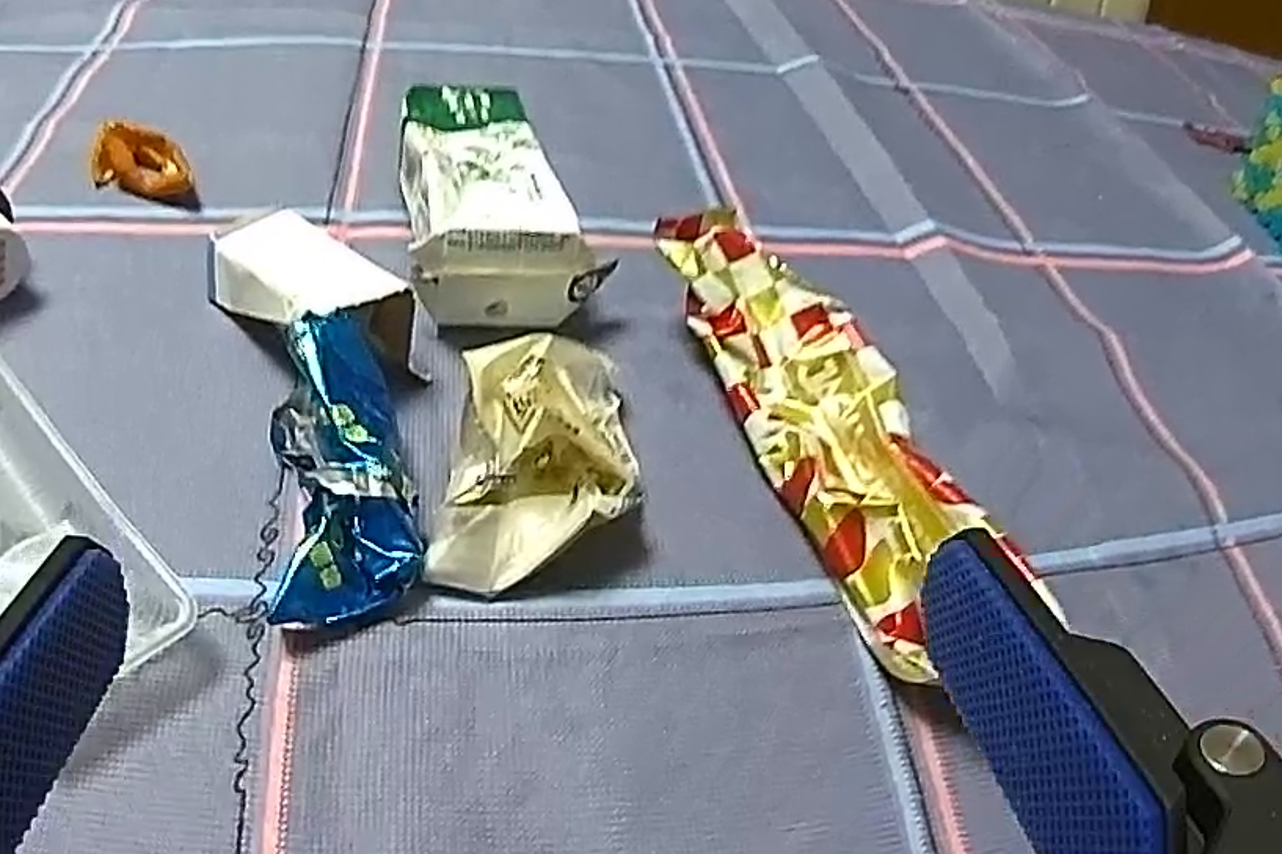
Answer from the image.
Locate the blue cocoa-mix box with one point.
This photo doesn't show any blue cocoa-mix box.
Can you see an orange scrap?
yes
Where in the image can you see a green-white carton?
[488, 204]
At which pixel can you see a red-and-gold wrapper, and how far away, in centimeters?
[826, 393], 31 cm
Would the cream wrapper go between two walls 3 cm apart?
no
